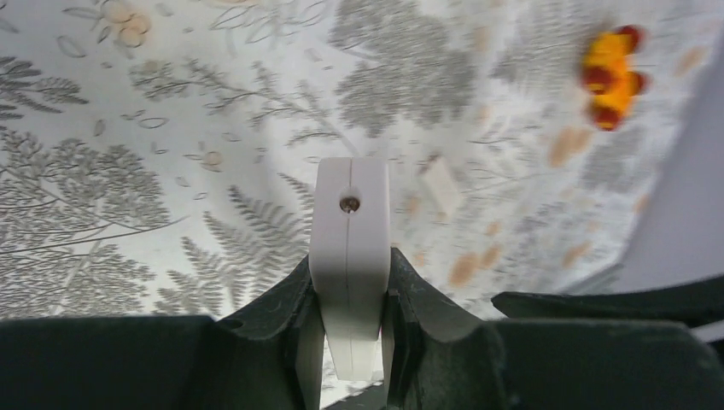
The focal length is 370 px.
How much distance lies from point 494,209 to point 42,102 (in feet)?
1.130

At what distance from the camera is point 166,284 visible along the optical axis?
20.3 centimetres

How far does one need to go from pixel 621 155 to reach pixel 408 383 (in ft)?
1.837

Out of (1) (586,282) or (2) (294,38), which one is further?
(1) (586,282)

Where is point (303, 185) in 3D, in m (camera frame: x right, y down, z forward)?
(-0.037, -0.014, 0.228)

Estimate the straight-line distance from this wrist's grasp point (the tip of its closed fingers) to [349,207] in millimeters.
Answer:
57

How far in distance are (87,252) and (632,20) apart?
0.505 meters

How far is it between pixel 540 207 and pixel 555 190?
2.8 centimetres

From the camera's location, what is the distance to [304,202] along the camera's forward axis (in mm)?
234

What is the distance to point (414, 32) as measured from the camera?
0.754 ft

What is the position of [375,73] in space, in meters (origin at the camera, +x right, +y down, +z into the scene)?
(0.007, -0.084, 0.225)

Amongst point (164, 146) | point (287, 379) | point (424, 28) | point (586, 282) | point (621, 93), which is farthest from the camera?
point (586, 282)

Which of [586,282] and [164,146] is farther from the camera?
[586,282]

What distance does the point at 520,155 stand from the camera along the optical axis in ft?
1.167

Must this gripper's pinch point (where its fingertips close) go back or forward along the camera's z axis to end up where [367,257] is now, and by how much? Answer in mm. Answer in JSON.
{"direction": "back", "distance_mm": 61}

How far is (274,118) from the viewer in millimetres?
200

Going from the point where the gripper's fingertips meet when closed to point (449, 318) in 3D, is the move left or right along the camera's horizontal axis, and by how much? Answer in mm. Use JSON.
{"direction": "right", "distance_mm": 21}

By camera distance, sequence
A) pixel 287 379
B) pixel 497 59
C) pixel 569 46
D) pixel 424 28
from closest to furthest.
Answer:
pixel 287 379
pixel 424 28
pixel 497 59
pixel 569 46

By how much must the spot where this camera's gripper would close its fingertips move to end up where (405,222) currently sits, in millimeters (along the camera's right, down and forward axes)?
(35, -8, 148)

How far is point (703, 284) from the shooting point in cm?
20.0

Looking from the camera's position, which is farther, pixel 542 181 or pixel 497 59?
pixel 542 181

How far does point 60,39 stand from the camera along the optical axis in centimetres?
13.9

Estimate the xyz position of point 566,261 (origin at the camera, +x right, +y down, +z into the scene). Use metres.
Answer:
(0.301, 0.078, 0.541)

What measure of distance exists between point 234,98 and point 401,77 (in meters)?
0.109

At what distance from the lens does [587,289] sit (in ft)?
2.160

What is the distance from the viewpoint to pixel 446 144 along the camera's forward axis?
0.289 meters

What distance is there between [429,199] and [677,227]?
59.5 cm
